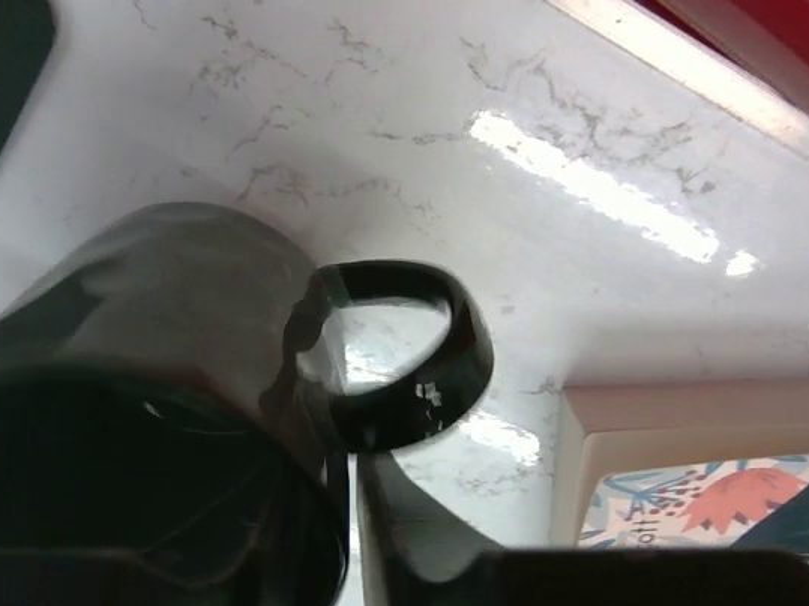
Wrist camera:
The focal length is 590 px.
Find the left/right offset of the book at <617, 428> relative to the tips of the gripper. Right 8cm
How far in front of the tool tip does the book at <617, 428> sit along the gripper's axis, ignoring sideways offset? 1cm
